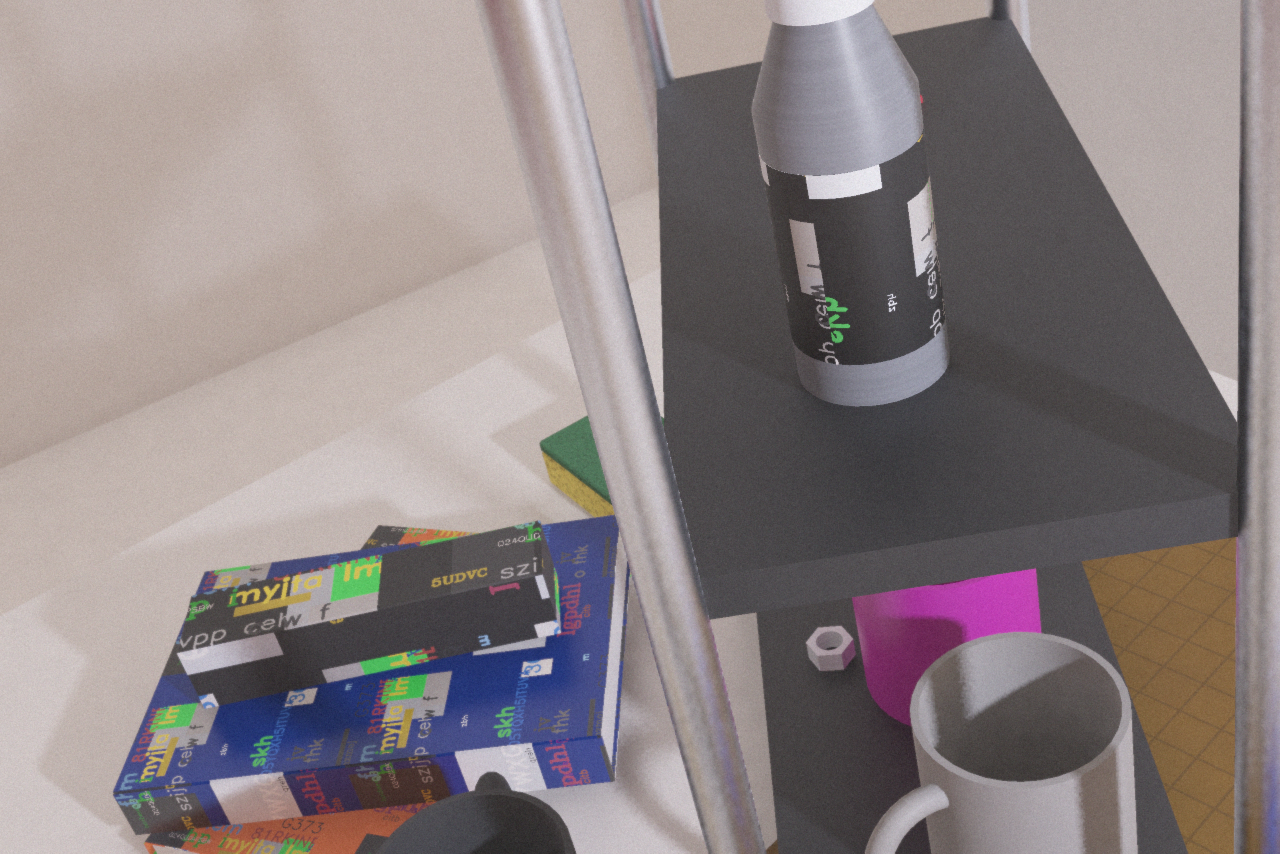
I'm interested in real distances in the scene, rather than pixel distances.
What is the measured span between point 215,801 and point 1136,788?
0.41 m

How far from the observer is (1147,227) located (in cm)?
119.6

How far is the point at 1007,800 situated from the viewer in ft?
1.77

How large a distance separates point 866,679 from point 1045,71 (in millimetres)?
658

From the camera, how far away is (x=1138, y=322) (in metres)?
0.48

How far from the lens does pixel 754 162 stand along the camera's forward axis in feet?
2.06

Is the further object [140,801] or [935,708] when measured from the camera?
[140,801]

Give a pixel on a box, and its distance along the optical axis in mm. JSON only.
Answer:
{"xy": [371, 615], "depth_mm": 738}

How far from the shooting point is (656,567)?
0.41 meters

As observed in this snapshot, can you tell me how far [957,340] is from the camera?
49.2 cm

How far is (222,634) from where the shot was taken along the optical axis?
744 mm

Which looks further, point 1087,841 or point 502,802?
point 502,802

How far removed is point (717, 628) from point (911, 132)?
0.41m

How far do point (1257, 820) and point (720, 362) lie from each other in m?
0.21

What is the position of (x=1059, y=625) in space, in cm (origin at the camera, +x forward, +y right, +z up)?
(72.9, 19.5, -9.2)

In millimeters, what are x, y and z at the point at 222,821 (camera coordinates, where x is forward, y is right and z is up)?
(734, -195, -184)

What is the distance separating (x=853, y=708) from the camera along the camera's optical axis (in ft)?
2.34

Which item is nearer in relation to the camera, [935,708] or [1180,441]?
[1180,441]
